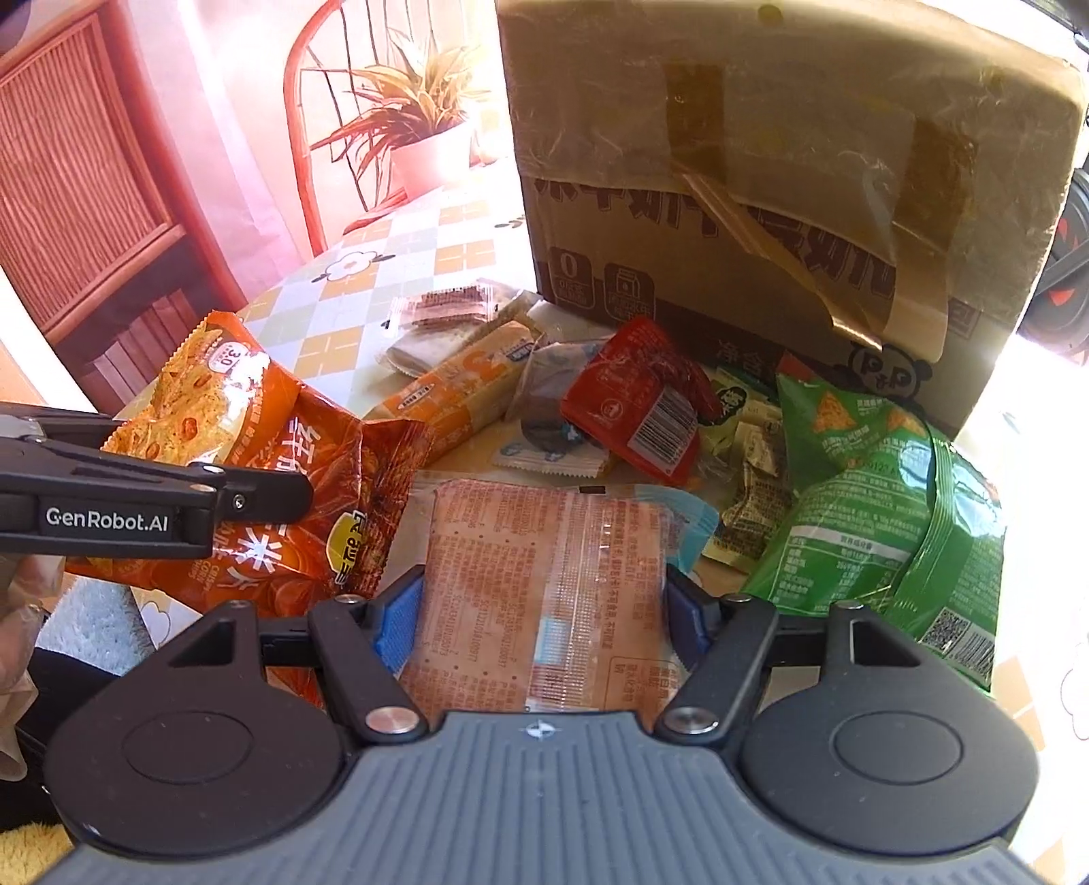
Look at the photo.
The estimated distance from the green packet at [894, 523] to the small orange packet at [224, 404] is 0.239 m.
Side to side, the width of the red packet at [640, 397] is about 0.060 m.
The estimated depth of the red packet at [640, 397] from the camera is 0.231 m.
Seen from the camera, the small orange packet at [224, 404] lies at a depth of 0.165 m.
